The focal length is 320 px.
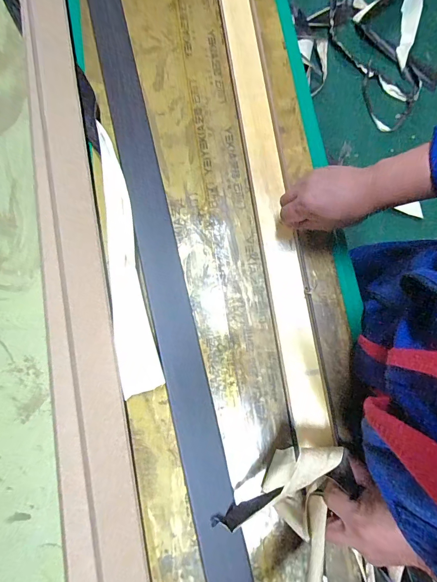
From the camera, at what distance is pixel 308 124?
0.56 metres

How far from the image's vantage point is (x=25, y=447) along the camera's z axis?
0.46m

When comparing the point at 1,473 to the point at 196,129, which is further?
the point at 196,129

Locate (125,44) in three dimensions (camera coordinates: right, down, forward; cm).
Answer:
(-17.4, -46.1, 59.1)

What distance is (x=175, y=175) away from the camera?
1.758 ft

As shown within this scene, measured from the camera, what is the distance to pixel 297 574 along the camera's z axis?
426 mm

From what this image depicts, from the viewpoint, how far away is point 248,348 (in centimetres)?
48.2

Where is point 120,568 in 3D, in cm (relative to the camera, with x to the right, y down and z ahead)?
(-12.6, 35.9, 40.9)

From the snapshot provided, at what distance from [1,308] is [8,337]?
0.05 metres

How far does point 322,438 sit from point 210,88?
0.61 m

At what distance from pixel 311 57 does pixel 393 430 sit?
71.98 inches

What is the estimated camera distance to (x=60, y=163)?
1.614 ft

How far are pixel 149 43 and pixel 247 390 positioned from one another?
64.9 cm

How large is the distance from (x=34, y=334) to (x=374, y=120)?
1.70 m

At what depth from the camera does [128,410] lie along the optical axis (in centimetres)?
46.2

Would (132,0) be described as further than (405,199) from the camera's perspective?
Yes

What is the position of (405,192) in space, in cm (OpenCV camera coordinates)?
(21.2, -11.2, 35.9)

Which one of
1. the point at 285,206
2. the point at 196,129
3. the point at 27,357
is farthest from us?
the point at 196,129

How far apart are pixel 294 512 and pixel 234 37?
0.78 metres

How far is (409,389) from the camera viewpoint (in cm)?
28.0

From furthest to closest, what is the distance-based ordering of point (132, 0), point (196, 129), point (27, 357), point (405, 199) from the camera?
point (132, 0), point (196, 129), point (27, 357), point (405, 199)

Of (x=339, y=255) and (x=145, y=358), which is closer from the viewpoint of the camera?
(x=145, y=358)

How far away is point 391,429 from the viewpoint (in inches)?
8.43
